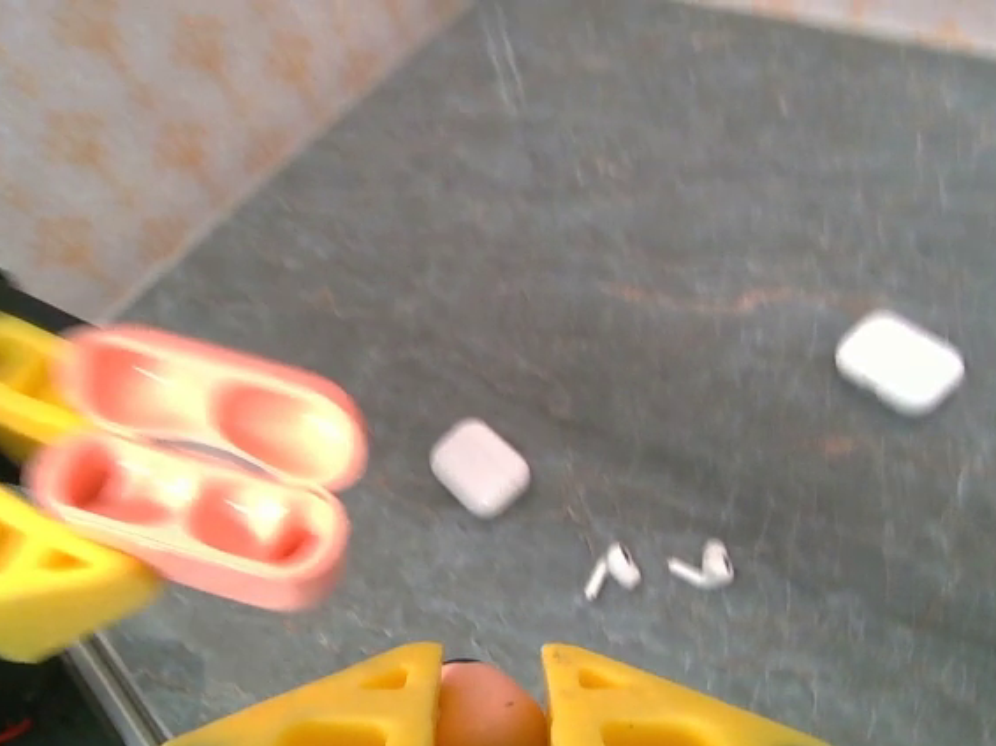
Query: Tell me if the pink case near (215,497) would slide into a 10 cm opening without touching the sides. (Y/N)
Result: Y.
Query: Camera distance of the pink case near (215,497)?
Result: 13.4 cm.
